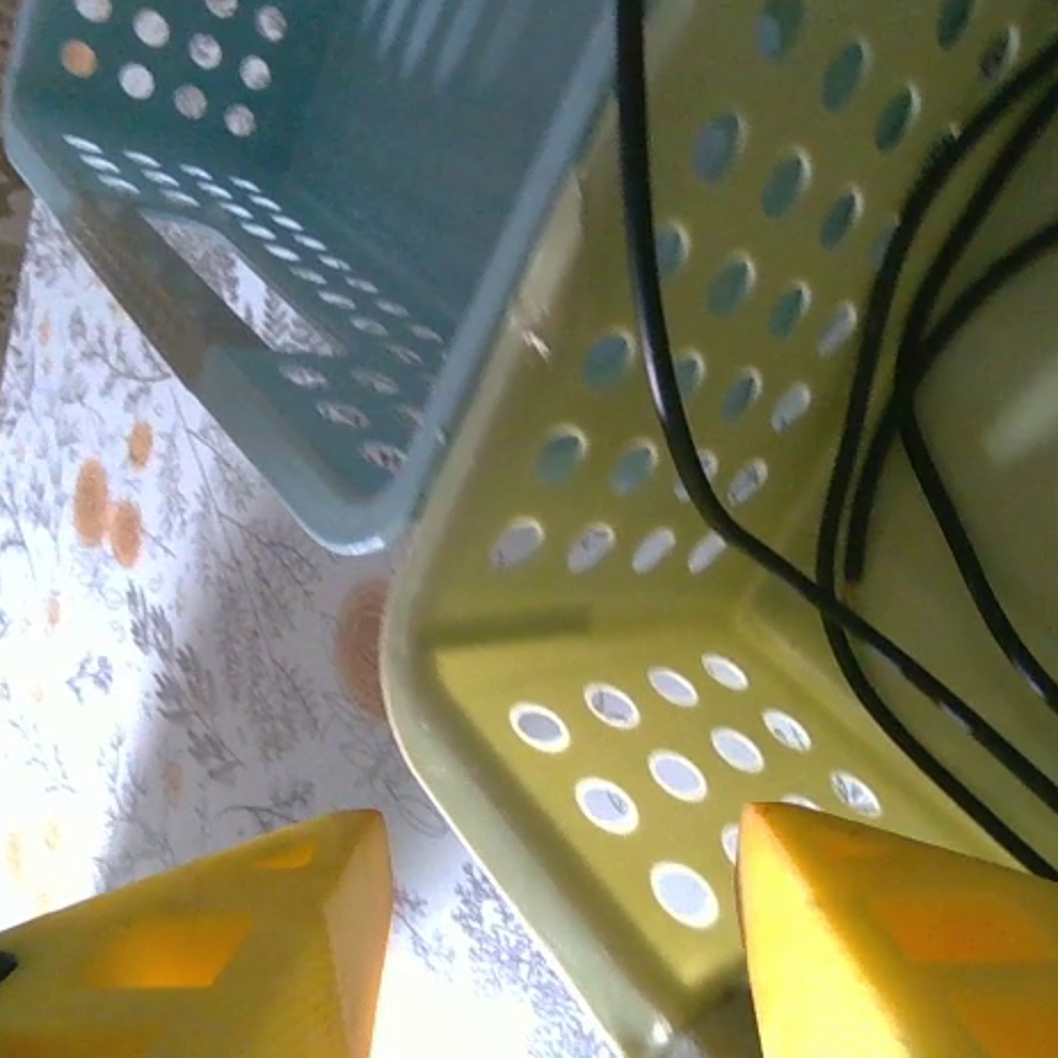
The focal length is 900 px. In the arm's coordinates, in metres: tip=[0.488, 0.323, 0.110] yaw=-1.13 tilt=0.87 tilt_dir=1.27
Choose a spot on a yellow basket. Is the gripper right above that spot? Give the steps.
Yellow basket: pixel (608, 682)
Spot straight below the gripper: (843, 754)
Gap right in the image ≈ -0.024 m
Gap up in the image ≈ 0.013 m
Image right, in the arm's axes = (cos(yaw), sin(yaw)) = (cos(-1.13), sin(-1.13)) = (0.427, -0.904)
Image up, in the arm's axes = (-sin(yaw), cos(yaw)) = (0.904, 0.427)
Move = gap right × image right + gap up × image up = -0.024 × (0.427, -0.904) + 0.013 × (0.904, 0.427) = (0.002, 0.027) m
Target = tip + move = (0.488, 0.323) + (0.002, 0.027) = (0.490, 0.350) m
Distance to move = √(0.002² + 0.027²) = 0.027 m
Lined up (within 0.02 m)? 0.027 ≥ 0.02, so no
